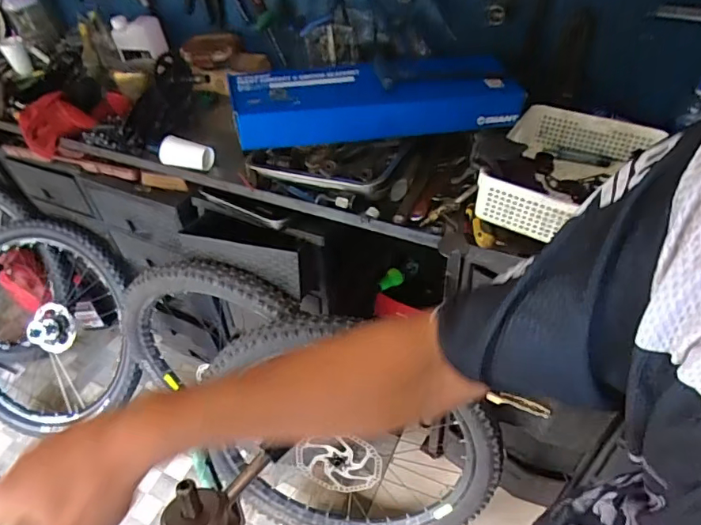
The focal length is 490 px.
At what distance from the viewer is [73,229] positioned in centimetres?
143.7

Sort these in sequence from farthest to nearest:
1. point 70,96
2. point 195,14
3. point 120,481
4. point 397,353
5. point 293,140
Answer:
point 70,96
point 195,14
point 293,140
point 397,353
point 120,481

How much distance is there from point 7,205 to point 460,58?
1411 millimetres

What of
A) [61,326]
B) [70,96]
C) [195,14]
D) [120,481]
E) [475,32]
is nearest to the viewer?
[120,481]

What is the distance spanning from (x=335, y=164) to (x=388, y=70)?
202 mm

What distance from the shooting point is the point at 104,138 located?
1.101 m

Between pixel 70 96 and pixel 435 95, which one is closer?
pixel 435 95

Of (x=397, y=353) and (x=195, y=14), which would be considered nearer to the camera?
(x=397, y=353)

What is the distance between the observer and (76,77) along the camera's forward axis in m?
1.405

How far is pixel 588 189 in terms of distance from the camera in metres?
0.889

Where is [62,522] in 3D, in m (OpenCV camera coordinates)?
(-0.170, 0.154, 0.286)

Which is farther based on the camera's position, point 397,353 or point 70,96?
point 70,96

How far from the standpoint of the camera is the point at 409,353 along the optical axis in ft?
1.187

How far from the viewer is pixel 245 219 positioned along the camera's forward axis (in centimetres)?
108.0

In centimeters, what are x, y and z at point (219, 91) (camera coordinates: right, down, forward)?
(-34.0, -44.5, 126.3)

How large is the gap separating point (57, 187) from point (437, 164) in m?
1.110

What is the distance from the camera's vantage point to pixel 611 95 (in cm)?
92.1

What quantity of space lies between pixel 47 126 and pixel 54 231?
0.375 metres

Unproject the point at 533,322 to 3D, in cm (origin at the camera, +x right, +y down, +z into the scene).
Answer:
(10.8, 3.5, 29.4)

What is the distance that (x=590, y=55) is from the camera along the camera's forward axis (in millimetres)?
896

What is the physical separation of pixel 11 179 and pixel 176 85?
72.6 centimetres

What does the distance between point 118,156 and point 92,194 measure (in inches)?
9.77

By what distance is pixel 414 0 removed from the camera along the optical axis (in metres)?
1.015
